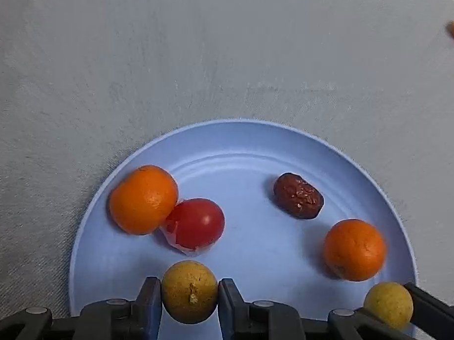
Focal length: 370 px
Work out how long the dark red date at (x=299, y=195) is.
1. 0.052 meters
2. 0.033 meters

2

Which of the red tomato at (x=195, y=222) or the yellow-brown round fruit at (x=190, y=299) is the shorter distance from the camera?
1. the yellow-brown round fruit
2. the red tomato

1

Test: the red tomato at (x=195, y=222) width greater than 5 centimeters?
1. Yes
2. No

2

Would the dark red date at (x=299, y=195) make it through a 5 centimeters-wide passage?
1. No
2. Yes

2

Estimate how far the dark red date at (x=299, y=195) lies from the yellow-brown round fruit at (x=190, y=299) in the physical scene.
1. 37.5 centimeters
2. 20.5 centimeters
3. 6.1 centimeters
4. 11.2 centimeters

4

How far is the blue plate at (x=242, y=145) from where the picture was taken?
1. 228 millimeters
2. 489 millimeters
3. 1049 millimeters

1

